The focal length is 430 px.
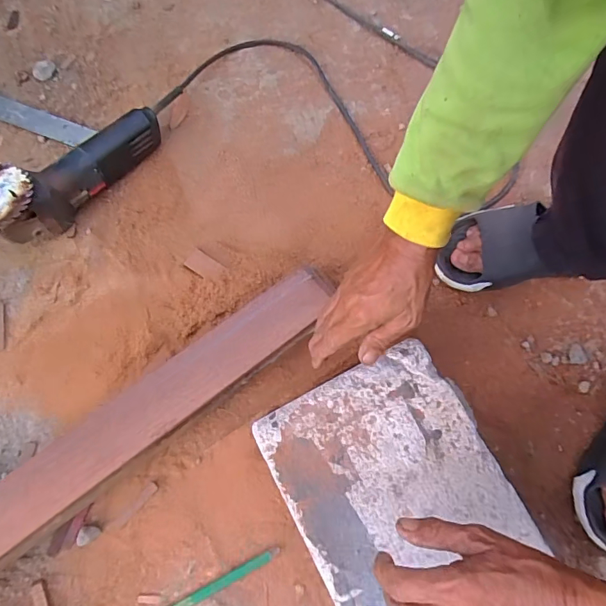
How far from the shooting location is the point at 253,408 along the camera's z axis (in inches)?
20.97

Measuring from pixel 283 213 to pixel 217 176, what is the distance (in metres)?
0.116

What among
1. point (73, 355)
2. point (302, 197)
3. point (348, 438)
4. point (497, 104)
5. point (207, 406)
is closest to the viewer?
point (497, 104)

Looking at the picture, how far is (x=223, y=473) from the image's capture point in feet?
1.671

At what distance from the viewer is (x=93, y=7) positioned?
0.690m

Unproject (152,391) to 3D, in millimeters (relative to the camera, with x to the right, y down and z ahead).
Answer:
(-167, 98, 472)

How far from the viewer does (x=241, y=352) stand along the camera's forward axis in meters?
0.493

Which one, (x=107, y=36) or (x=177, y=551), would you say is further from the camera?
(x=107, y=36)

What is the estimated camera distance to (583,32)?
258 millimetres

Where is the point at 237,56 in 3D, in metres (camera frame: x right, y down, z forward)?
(-0.104, -0.387, 0.664)

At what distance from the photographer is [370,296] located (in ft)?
1.229

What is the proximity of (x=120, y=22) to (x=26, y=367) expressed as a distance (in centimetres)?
56.3

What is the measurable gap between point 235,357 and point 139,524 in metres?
0.230

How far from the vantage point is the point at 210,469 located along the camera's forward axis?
1.677 ft

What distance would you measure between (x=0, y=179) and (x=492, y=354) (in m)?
0.652

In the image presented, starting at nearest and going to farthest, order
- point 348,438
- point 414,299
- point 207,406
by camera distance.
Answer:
1. point 414,299
2. point 348,438
3. point 207,406

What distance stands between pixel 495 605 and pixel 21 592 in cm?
50.4

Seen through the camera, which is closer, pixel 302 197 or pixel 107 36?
pixel 302 197

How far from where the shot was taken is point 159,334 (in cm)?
52.1

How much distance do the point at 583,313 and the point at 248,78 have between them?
0.583 meters

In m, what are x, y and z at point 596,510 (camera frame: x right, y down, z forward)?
(0.318, 0.225, 0.495)

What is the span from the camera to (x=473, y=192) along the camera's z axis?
32.7cm

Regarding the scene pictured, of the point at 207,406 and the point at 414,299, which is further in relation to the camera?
the point at 207,406
